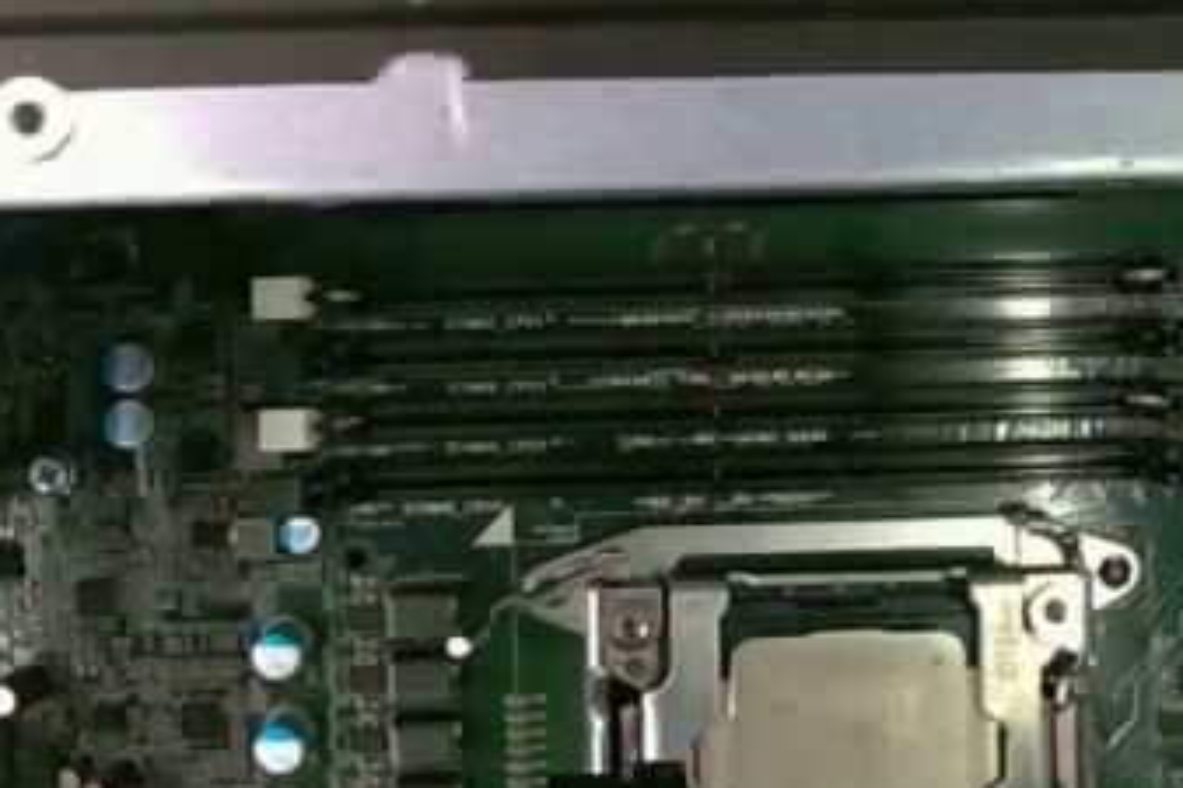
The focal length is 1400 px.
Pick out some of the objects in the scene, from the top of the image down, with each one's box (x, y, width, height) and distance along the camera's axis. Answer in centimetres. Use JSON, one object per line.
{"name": "blue silver capacitor", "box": [102, 340, 56, 56], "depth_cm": 22.0}
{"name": "blue silver capacitor", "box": [102, 399, 56, 53], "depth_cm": 21.9}
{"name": "black RAM slot", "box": [304, 413, 879, 56], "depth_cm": 22.9}
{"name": "blue silver capacitor", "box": [248, 616, 60, 67], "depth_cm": 22.0}
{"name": "blue silver capacitor", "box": [252, 707, 60, 70], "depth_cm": 21.9}

